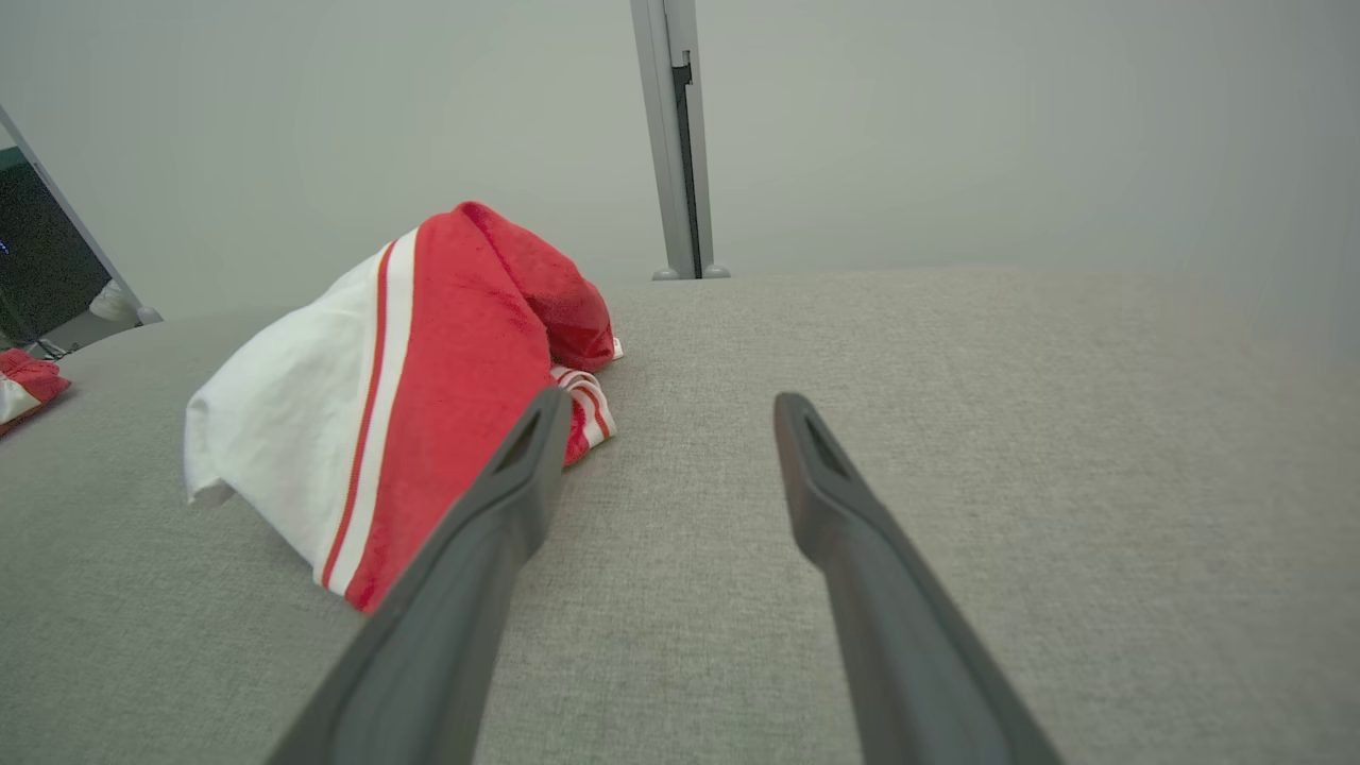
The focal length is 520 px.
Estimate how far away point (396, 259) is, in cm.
20.7
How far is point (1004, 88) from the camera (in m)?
0.54
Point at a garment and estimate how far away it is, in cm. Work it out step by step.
Location: (352, 418)
Edges: (260, 512), (581, 276)
Apparent span = sqrt((581 - 260)^2 + (512 - 276)^2) = 398 px
Actual span ≈ 15.7 cm
Depth = focal length * actual span / apparent span = 520 * 15.7 / 398 = 20.5 cm
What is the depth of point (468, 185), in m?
0.69
